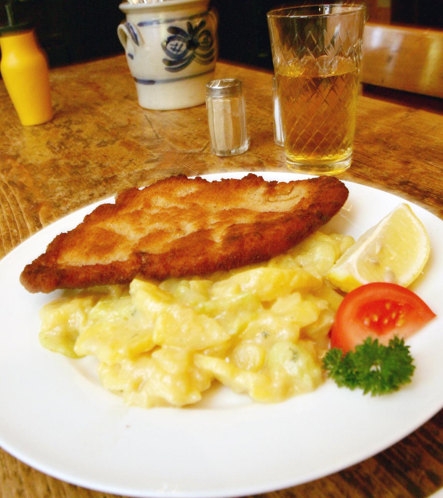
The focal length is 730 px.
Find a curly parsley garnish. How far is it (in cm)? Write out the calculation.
Location: (372, 366)
Opposite edges: (323, 368), (413, 365)
Size in the image = sqrt((413 - 323)^2 + (368 - 365)^2) = 90 px
Real size: about 4.3 cm
Depth = focal length * real size / size in the image = 730 * 4.3 / 90 = 34.9 cm
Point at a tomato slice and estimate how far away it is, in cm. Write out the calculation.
Location: (377, 314)
Opposite edges: (332, 327), (425, 304)
Size in the image = sqrt((425 - 332)^2 + (327 - 304)^2) = 96 px
Real size: about 5.0 cm
Depth = focal length * real size / size in the image = 730 * 5.0 / 96 = 38.0 cm
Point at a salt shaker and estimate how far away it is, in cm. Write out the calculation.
Location: (227, 117)
Opposite edges: (222, 79), (230, 155)
Size in the image = sqrt((230 - 222)^2 + (155 - 79)^2) = 76 px
Real size: about 6.8 cm
Depth = focal length * real size / size in the image = 730 * 6.8 / 76 = 65.3 cm
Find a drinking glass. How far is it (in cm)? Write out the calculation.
Location: (318, 82)
Opposite edges: (316, 5), (318, 173)
Size in the image = sqrt((318 - 316)^2 + (173 - 5)^2) = 168 px
Real size: about 13.1 cm
Depth = focal length * real size / size in the image = 730 * 13.1 / 168 = 56.9 cm
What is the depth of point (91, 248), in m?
0.451
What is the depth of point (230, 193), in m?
0.494
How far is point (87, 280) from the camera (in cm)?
42.4
